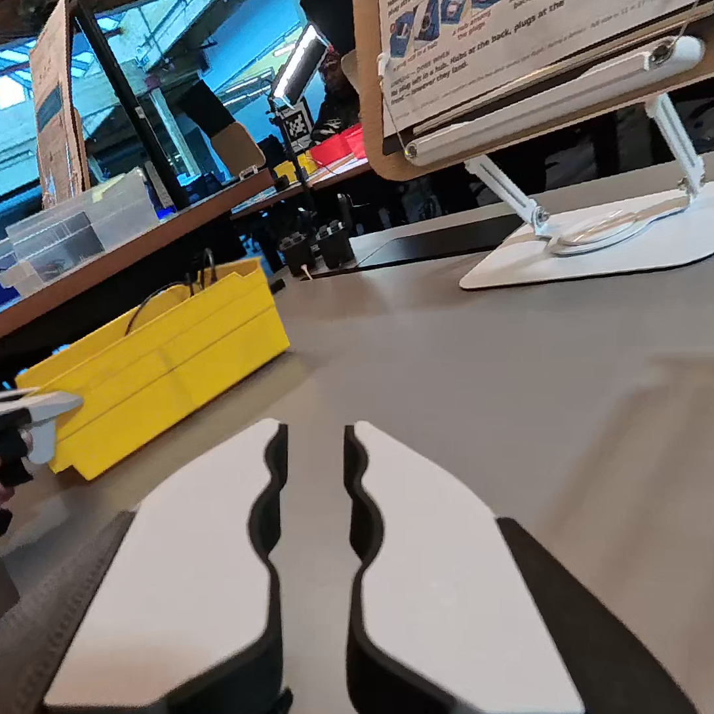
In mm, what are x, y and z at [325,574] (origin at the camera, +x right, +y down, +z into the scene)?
(-17, 120, 271)

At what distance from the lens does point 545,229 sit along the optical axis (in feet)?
1.963

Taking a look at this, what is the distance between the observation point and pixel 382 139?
542mm

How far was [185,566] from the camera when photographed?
0.078 meters

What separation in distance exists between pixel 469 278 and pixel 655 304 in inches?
8.43

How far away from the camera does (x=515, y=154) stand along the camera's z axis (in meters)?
2.093

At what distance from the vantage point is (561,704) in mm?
60

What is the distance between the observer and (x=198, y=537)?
0.275 feet

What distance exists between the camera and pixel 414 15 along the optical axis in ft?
1.643

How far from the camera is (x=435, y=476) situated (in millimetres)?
106

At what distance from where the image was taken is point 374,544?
89 millimetres

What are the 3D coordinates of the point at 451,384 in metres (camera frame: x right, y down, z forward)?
(0.069, 0.025, 0.404)

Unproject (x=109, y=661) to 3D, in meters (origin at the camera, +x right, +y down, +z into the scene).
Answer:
(-0.032, 0.040, 0.060)
